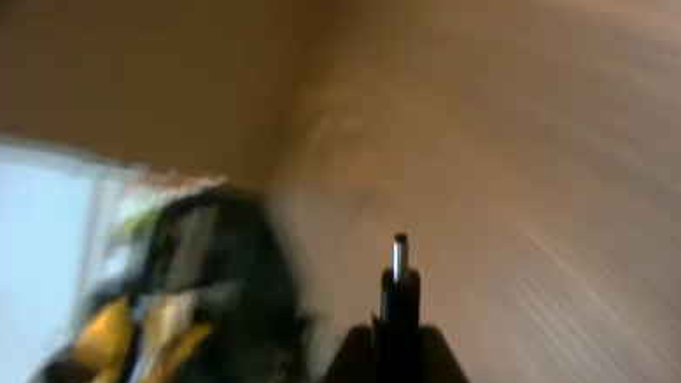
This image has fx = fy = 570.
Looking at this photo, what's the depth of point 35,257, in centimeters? 238.3 cm
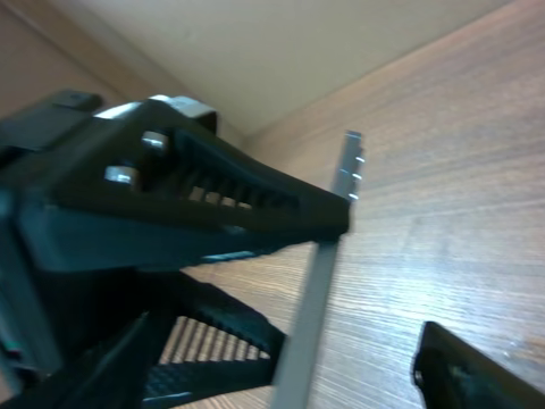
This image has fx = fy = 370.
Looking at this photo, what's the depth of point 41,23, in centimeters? 73.3 cm
